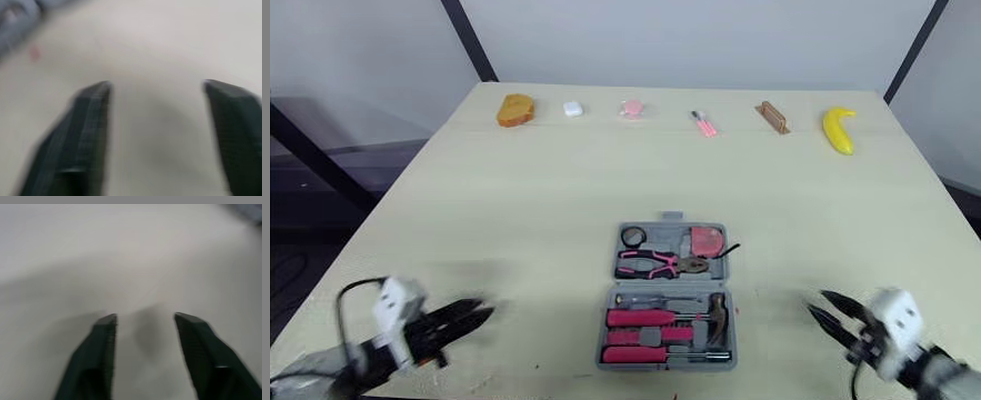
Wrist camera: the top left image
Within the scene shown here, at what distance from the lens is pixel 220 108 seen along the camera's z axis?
0.085m

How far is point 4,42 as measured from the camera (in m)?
0.187

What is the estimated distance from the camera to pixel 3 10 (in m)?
0.208

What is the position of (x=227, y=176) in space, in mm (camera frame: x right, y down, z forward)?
(29, 23, 82)

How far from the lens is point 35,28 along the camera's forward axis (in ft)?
0.670

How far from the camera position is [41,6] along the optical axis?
8.43 inches

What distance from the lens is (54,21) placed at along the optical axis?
214 mm

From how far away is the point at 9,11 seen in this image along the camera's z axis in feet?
0.674

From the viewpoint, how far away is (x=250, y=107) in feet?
0.237

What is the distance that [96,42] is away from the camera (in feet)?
0.657
